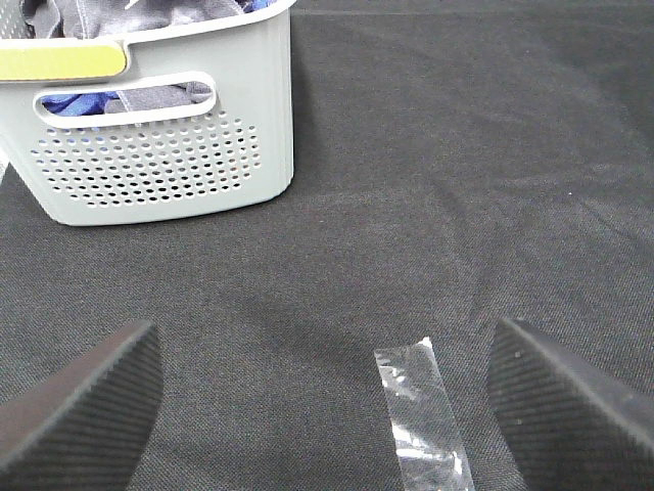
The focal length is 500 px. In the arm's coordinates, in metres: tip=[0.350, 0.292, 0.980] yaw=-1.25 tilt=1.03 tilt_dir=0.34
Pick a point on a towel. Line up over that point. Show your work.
Towel: pixel (144, 15)
Where the gripper would land: below the picture
Offset right in the picture ≈ -0.167 m
Offset up in the picture ≈ 0.389 m
Picture right, in the arm's axes = (cos(yaw), sin(yaw)) = (cos(-1.25), sin(-1.25)) = (0.315, -0.949)
Picture up, in the arm's axes = (-sin(yaw), cos(yaw)) = (0.949, 0.315)
Move = offset right × picture right + offset up × picture up = -0.167 × (0.315, -0.949) + 0.389 × (0.949, 0.315) = (0.317, 0.281) m
Target = tip + move = (0.350, 0.292) + (0.317, 0.281) = (0.667, 0.573) m
Distance to move = √(0.317² + 0.281²) = 0.424 m
Already lined up (within 0.02 m)? 0.424 ≥ 0.02, so no
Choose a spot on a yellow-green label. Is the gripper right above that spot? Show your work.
Yellow-green label: pixel (61, 61)
Where the gripper would land: below the picture
Offset right in the picture ≈ -0.161 m
Offset up in the picture ≈ 0.221 m
Picture right, in the arm's axes = (cos(yaw), sin(yaw)) = (cos(-1.25), sin(-1.25)) = (0.315, -0.949)
Picture up, in the arm's axes = (-sin(yaw), cos(yaw)) = (0.949, 0.315)
Move = offset right × picture right + offset up × picture up = -0.161 × (0.315, -0.949) + 0.221 × (0.949, 0.315) = (0.159, 0.222) m
Target = tip + move = (0.350, 0.292) + (0.159, 0.222) = (0.509, 0.514) m
Distance to move = √(0.159² + 0.222²) = 0.273 m
Lined up (within 0.02 m)? 0.273 ≥ 0.02, so no
